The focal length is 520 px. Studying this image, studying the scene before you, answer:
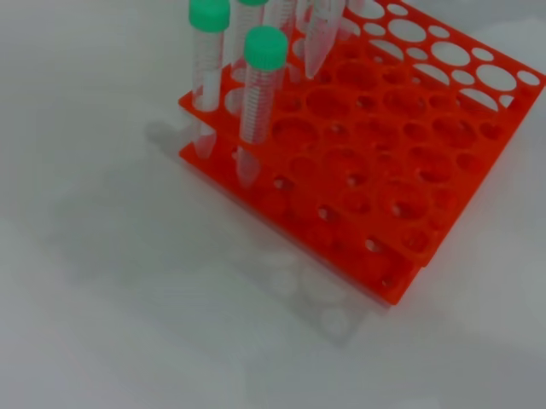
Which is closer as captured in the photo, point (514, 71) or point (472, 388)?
point (472, 388)

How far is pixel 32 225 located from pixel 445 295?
0.774 feet

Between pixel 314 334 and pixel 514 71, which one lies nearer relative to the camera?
pixel 314 334

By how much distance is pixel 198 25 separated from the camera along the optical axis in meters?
0.236

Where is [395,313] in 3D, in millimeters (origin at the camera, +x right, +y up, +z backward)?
(71, -59, -290)

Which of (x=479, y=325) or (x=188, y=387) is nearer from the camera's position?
(x=188, y=387)

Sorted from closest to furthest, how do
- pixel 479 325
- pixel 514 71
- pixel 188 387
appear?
1. pixel 188 387
2. pixel 479 325
3. pixel 514 71

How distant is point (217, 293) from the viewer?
0.922 ft

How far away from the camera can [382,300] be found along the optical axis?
29.3 cm

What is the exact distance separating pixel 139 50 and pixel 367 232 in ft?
0.760

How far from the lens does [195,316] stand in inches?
10.70

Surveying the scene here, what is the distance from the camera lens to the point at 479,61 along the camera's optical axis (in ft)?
1.194

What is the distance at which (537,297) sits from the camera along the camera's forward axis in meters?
0.310

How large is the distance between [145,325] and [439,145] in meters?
0.193

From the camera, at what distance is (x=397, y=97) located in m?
0.337

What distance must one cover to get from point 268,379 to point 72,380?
0.092 meters

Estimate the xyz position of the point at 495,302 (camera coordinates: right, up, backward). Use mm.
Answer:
(132, -55, -303)

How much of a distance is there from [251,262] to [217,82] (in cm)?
10.1

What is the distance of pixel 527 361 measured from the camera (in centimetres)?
28.4

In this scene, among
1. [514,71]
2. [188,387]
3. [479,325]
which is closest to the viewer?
[188,387]

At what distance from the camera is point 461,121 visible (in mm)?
325

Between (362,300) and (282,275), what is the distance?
0.046 meters

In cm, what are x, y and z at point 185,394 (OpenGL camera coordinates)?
(-3.9, -8.9, -24.8)
